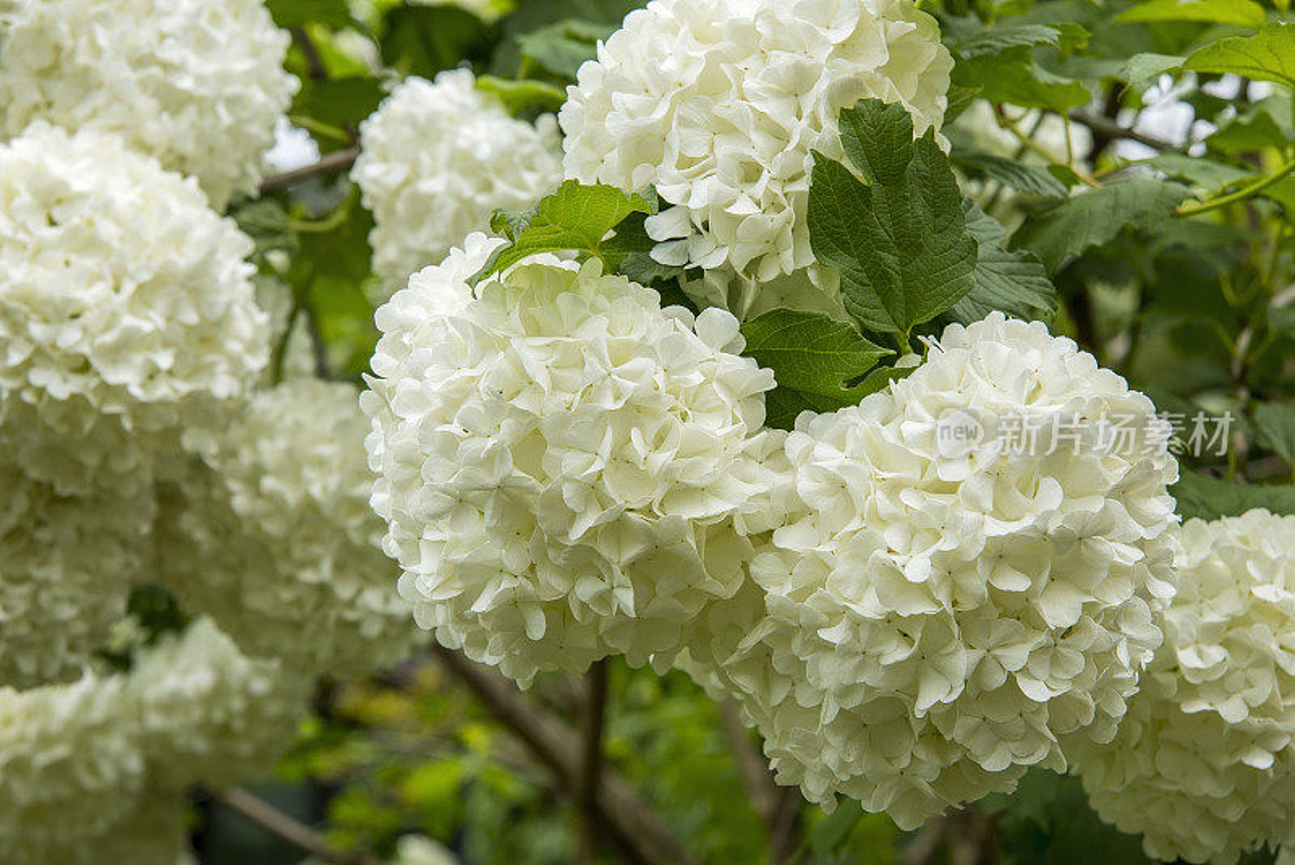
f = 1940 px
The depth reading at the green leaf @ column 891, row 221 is 548 millimeters.
